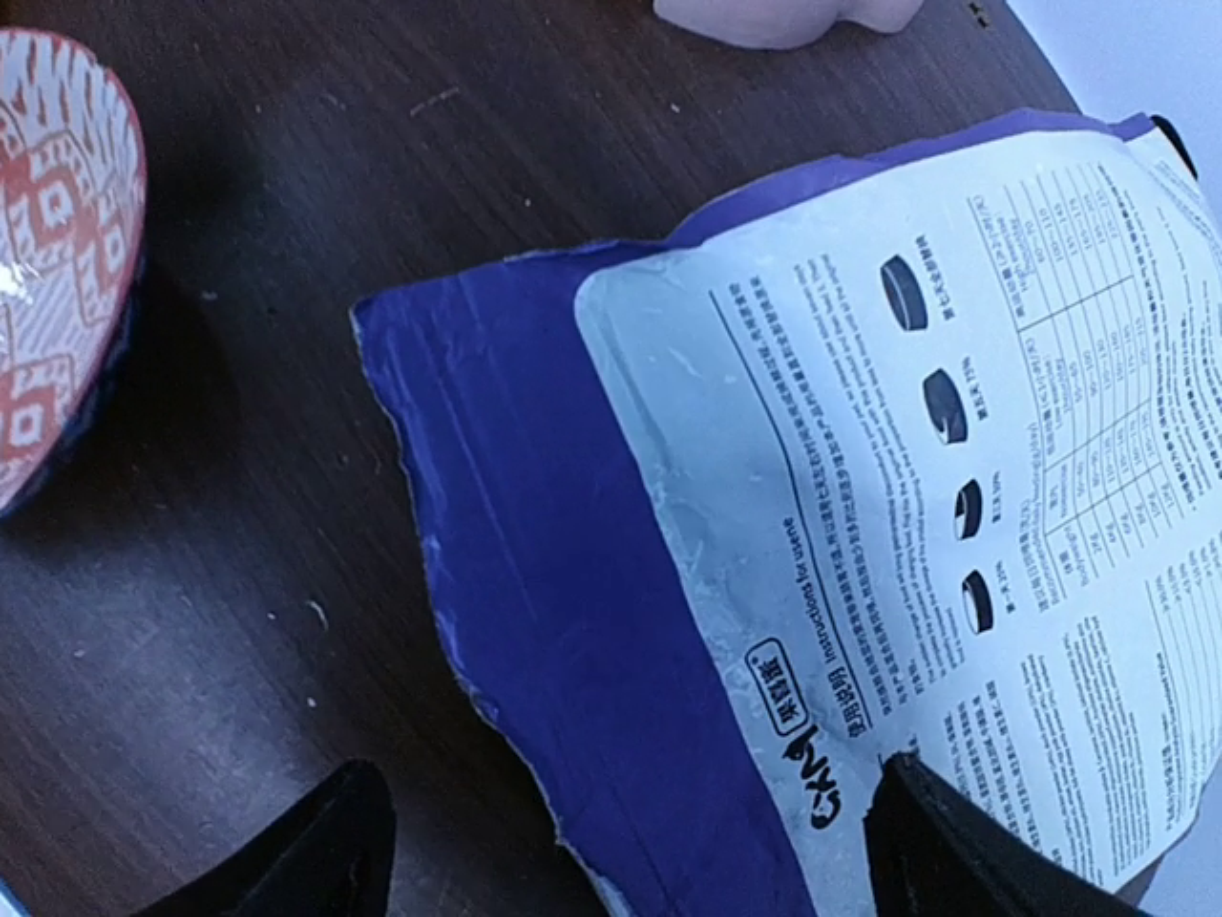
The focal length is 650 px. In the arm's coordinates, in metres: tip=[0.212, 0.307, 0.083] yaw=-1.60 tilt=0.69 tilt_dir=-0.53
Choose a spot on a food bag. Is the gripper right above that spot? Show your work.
Food bag: at (825, 482)
Spot straight below the gripper: (580, 758)
Offset right in the picture: about 0.056 m
Offset up in the picture: about 0.056 m
Picture right, in the arm's axes = (cos(yaw), sin(yaw)) = (cos(-1.60), sin(-1.60)) = (-0.029, -1.000)
Picture up, in the arm's axes = (-sin(yaw), cos(yaw)) = (1.000, -0.029)
Move = offset right * picture right + offset up * picture up = 0.056 * (-0.029, -1.000) + 0.056 * (1.000, -0.029) = (0.054, -0.058) m
New position = tip + move = (0.212, 0.307) + (0.054, -0.058) = (0.266, 0.249) m
Length of the move = sqrt(0.054^2 + (-0.058)^2) = 0.079 m
Lined up (within 0.02 m)? 0.079 >= 0.02, so no
